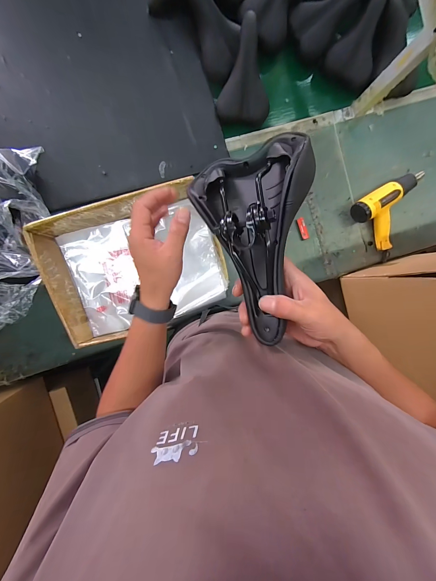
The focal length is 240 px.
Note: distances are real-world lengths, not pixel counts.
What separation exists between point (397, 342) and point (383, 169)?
2.117 ft

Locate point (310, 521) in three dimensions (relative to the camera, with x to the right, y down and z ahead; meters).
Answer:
(0.059, 0.147, 0.153)

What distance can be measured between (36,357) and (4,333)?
116 mm

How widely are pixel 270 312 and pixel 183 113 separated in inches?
29.65

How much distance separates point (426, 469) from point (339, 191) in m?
0.86

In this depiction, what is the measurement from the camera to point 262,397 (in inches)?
9.91

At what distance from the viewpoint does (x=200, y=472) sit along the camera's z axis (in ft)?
0.64

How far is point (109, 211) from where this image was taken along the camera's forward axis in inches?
22.73

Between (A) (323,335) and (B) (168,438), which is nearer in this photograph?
(B) (168,438)

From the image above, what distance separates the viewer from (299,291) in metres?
0.31

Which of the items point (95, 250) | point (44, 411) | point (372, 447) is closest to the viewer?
point (372, 447)

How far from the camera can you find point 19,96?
701 millimetres

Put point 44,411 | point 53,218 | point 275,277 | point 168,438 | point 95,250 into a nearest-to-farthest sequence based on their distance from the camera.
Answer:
point 168,438, point 275,277, point 53,218, point 95,250, point 44,411

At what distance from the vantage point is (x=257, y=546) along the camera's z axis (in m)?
0.15

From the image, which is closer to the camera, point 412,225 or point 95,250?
point 95,250

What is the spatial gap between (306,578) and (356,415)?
0.13 meters

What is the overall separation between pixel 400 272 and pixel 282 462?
0.67m

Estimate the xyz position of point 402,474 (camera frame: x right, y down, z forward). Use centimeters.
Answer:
(13.6, 13.6, 17.7)

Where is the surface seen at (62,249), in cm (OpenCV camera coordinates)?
(-42.1, -11.2, 65.1)

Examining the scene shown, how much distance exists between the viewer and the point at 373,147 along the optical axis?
847 millimetres

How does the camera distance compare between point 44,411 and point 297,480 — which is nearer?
point 297,480

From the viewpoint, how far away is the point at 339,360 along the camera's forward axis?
0.34m

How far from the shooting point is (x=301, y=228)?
2.673 feet
